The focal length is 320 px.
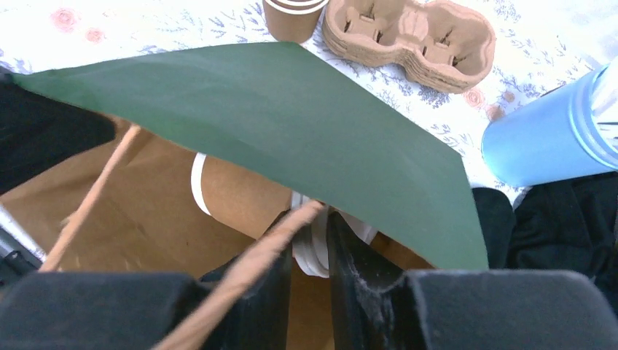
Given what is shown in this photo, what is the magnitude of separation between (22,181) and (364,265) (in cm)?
17.2

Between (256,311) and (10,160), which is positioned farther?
(10,160)

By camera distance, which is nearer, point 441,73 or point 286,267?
point 286,267

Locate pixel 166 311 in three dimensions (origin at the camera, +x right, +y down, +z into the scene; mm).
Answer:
(-15, 14, 32)

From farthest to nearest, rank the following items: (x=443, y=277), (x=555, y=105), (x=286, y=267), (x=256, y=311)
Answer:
(x=555, y=105) → (x=286, y=267) → (x=256, y=311) → (x=443, y=277)

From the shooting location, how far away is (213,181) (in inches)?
6.80

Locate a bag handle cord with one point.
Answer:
(238, 281)

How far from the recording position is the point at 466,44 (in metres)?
0.416

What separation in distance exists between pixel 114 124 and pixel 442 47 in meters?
0.407

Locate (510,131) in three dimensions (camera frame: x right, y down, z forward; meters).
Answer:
(0.255, -0.060, 0.401)

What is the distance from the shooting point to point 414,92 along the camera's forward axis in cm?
44.8

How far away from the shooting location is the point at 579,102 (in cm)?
30.7

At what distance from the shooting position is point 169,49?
413mm

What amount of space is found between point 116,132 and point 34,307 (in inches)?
7.48

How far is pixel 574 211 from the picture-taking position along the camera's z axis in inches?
15.17

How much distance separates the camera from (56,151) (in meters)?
0.167

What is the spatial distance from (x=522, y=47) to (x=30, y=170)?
0.606 meters

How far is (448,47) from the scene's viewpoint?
16.89 inches
